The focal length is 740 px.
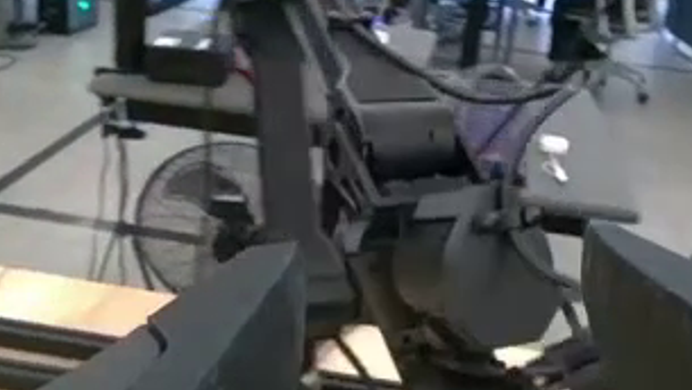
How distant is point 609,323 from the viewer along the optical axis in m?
0.096

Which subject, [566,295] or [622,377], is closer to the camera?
[622,377]

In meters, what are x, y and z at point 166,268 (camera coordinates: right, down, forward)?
(-0.481, 0.194, 2.025)

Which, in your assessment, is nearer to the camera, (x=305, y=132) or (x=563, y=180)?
(x=305, y=132)

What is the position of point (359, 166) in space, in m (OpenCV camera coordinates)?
(0.008, -0.016, 0.397)

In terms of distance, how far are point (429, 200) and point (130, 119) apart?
79.4cm

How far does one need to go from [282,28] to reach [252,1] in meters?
0.032

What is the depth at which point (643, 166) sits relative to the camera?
11.880ft

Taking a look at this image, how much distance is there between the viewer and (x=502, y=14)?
11.833 ft

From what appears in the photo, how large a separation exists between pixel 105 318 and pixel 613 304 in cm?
74.0

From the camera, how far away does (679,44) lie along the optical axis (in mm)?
5448

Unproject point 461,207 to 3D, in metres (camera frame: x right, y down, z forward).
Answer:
(0.054, 0.005, 0.346)

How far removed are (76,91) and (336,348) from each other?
352.1cm

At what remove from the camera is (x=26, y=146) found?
3241mm

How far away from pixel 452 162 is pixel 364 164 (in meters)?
0.052

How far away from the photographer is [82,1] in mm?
4945

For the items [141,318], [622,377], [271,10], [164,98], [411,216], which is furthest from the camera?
[164,98]

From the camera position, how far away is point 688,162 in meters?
3.731

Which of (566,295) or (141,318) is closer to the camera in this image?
(566,295)

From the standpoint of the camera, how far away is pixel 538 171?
1038 mm

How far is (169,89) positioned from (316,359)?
49.2cm

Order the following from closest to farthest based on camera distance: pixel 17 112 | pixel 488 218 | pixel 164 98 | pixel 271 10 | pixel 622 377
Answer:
1. pixel 622 377
2. pixel 488 218
3. pixel 271 10
4. pixel 164 98
5. pixel 17 112

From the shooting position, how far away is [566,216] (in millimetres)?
974
